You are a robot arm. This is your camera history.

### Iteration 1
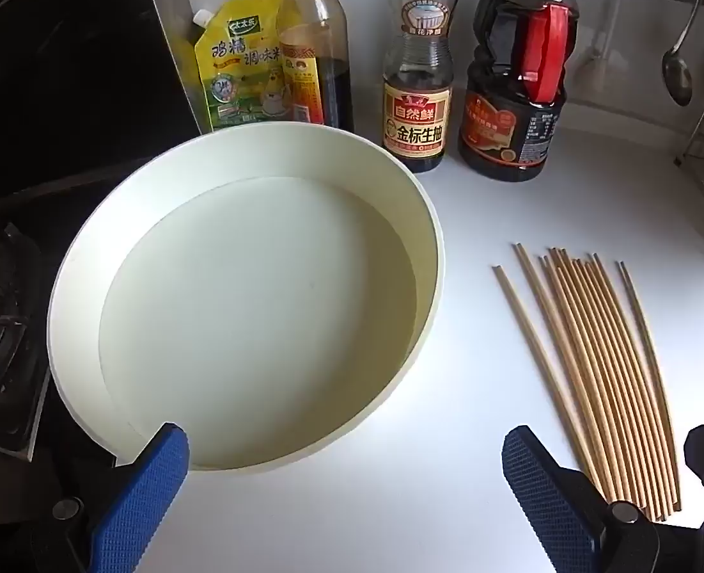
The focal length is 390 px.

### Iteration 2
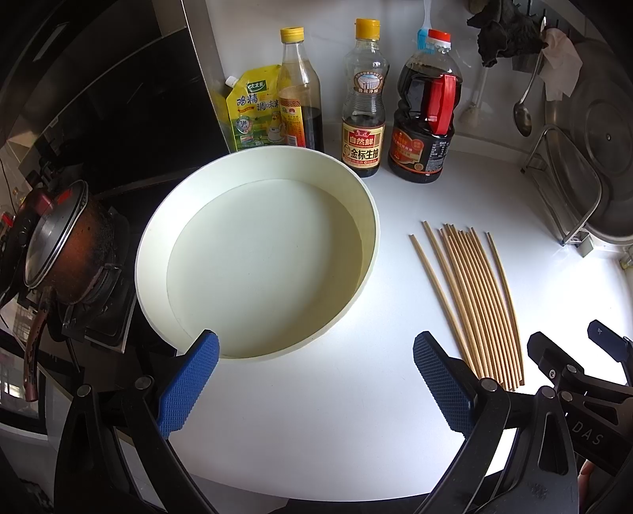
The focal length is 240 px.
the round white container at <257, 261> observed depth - 289 millimeters
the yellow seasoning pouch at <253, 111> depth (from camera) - 378 millimeters
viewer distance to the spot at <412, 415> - 212 millimeters
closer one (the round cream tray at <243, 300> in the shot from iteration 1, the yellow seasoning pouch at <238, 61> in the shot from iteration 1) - The round cream tray
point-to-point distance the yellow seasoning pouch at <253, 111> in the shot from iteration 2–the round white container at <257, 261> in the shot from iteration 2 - 300 millimeters
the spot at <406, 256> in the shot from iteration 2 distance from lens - 310 millimeters
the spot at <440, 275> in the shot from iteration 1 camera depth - 226 millimeters
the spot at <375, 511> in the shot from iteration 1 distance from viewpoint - 226 millimeters
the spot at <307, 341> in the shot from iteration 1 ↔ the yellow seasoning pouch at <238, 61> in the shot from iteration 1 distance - 339 millimeters
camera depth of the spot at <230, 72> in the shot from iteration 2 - 322 millimeters
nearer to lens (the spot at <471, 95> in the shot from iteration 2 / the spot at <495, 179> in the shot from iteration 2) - The spot at <471, 95> in the shot from iteration 2
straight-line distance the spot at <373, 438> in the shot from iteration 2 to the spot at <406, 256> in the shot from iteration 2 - 230 millimeters
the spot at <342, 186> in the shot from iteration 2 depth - 307 millimeters
